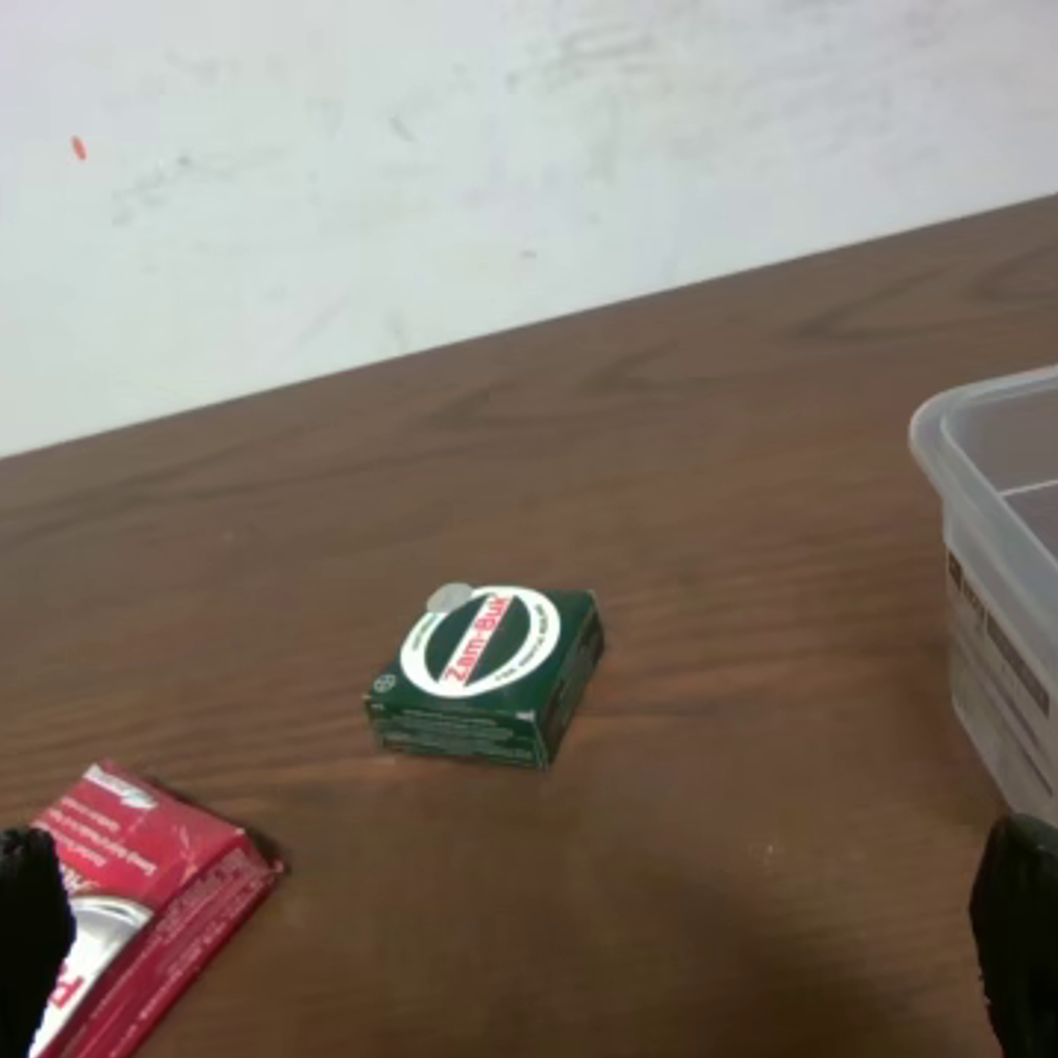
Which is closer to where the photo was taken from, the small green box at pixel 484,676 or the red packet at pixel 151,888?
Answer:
the red packet
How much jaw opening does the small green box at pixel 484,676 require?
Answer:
6.7 centimetres
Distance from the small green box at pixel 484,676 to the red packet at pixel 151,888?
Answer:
11.7 centimetres
